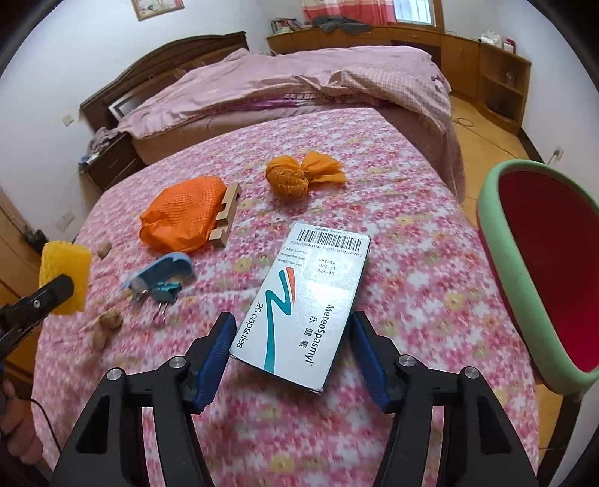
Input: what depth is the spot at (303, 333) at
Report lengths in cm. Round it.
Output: 10 cm
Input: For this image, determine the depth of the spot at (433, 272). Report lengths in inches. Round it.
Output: 5 in
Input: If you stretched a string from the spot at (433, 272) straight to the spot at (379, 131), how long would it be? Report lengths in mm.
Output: 196 mm
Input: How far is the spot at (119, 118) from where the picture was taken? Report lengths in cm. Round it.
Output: 119 cm
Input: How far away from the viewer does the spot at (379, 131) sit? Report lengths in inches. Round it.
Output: 9 in
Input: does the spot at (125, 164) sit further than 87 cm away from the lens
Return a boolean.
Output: True
